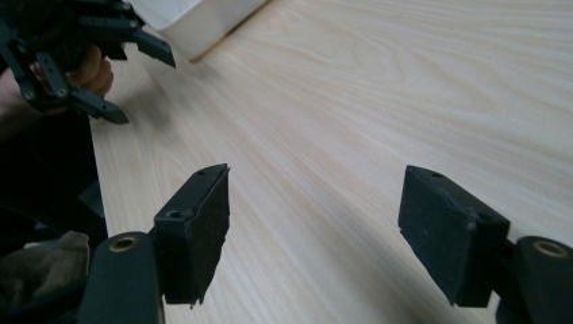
Point (534, 88) is how far from the camera?
A: 23.4 centimeters
B: 14.9 centimeters
B
Point (287, 169) — depth?
A: 13.8 centimeters
B: 19.5 centimeters
B
Report the depth value at point (242, 243).
A: 28.8 centimeters
B: 17.9 centimeters
B
I'm wondering how far point (287, 169) is from point (473, 281).
A: 22.0 centimeters
B: 13.5 centimeters
B
